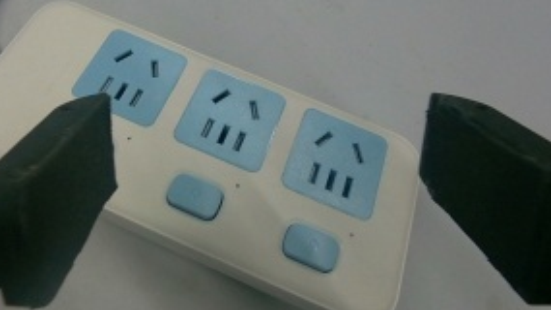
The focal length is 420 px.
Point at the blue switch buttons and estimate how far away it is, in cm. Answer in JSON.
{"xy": [196, 196], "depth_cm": 14.1}
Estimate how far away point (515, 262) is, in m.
0.07
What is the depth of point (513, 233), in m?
0.07
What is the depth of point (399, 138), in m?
0.16
